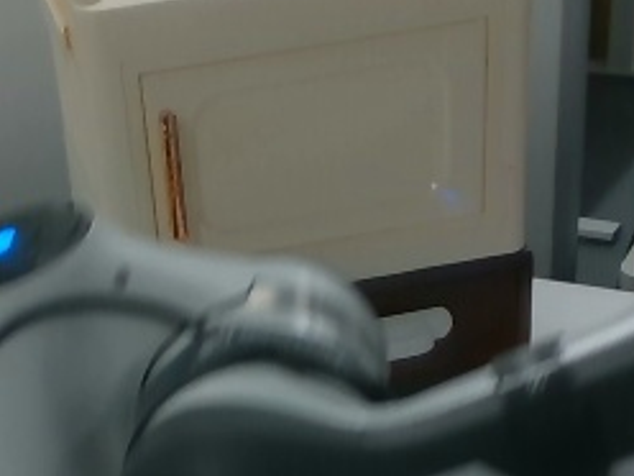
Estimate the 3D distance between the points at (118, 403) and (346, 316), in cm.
9.0
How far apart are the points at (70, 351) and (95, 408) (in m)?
0.025
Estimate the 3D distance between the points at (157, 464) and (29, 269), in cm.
9.7
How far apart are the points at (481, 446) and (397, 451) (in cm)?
2.6
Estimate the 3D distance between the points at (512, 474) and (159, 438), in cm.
11.4
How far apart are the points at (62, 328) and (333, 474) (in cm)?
12.3
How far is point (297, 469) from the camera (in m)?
0.481
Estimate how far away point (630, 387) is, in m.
0.475
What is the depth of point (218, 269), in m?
0.580
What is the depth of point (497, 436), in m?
0.477
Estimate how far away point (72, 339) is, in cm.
55.2
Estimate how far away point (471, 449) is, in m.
0.478
